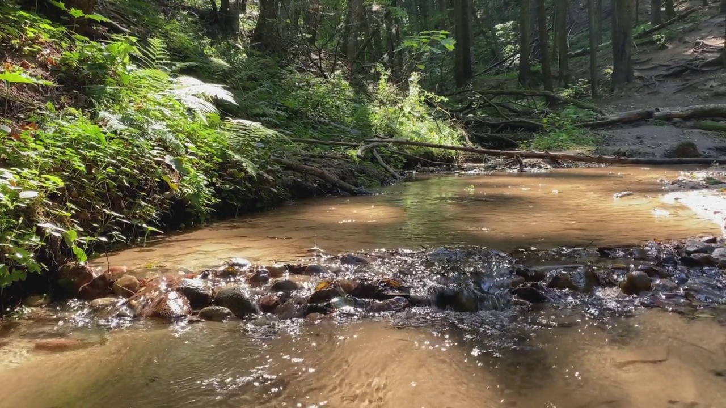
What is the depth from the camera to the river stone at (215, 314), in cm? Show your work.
Edge pixels: (197, 314), (234, 316)
Physical span parallel to the image plane ≈ 21.5 cm
Span in the image = √((234 - 197)² + (316 - 314)²) = 37 px
Focal length ≈ 470 px
Depth = focal length × physical span / span in the image = 470 × 21.5 / 37 = 273.1 cm
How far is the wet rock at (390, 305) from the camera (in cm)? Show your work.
Edge pixels: (368, 306), (408, 304)
Physical span parallel to the image plane ≈ 23.3 cm
Span in the image = √((408 - 368)² + (306 - 304)²) = 40 px
Depth = focal length × physical span / span in the image = 470 × 23.3 / 40 = 273.8 cm
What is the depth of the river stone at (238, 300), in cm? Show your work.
Edge pixels: (216, 291), (257, 312)
Physical span parallel to the image plane ≈ 27.8 cm
Span in the image = √((257 - 216)² + (312 - 291)²) = 46 px
Depth = focal length × physical span / span in the image = 470 × 27.8 / 46 = 284.0 cm
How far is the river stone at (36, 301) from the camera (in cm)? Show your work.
Edge pixels: (23, 302), (50, 299)
Physical span parallel to the image plane ≈ 17.1 cm
Span in the image = √((50 - 23)² + (302 - 299)²) = 27 px
Depth = focal length × physical span / span in the image = 470 × 17.1 / 27 = 297.7 cm
